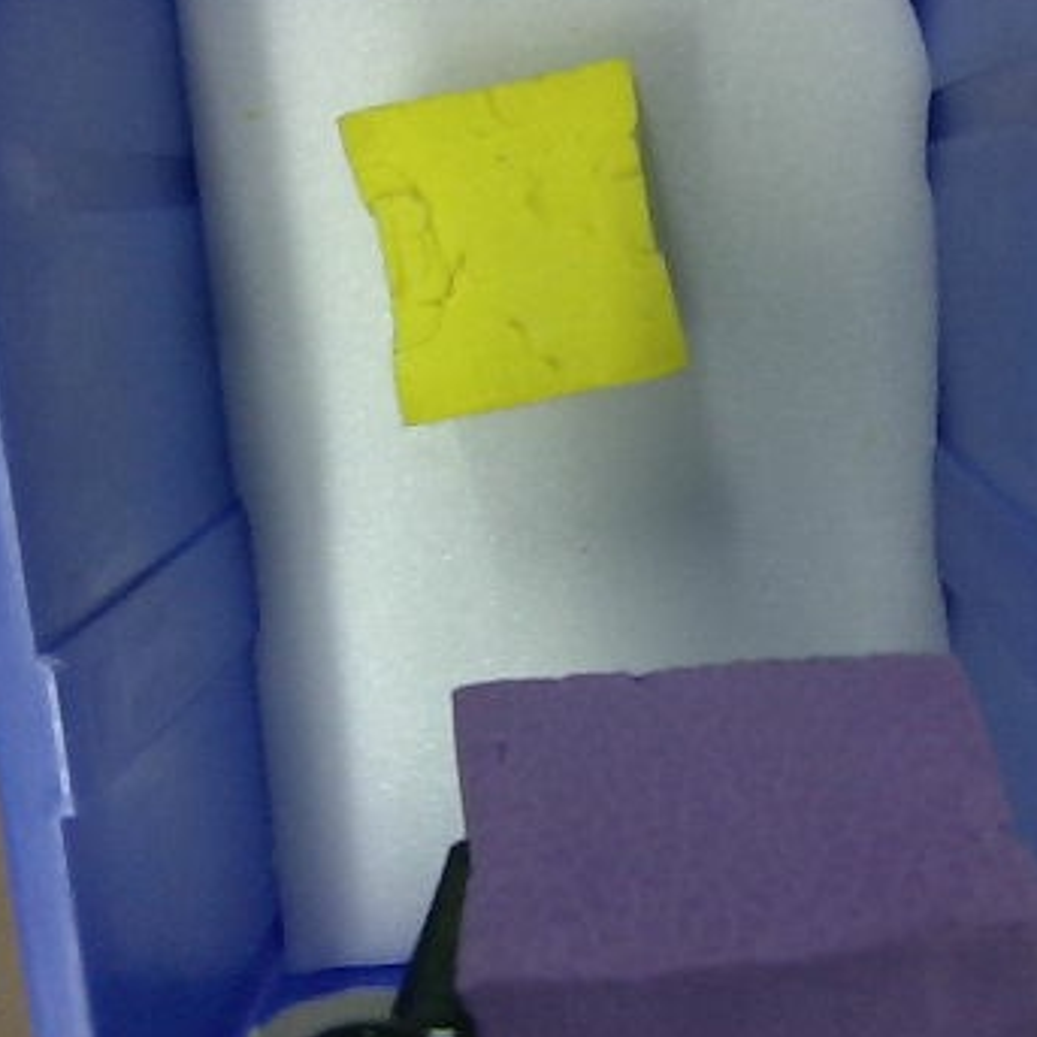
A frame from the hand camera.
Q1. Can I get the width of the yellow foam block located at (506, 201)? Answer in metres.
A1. The yellow foam block located at (506, 201): about 0.052 metres.

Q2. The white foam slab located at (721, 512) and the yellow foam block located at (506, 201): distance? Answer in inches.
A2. 4.2 inches or so.

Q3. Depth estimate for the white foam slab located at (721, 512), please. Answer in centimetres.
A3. Roughly 34.1 centimetres.

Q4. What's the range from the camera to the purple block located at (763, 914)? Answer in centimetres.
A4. I'd estimate 13.6 centimetres.

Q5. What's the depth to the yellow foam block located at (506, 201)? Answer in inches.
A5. It's 10.7 inches away.

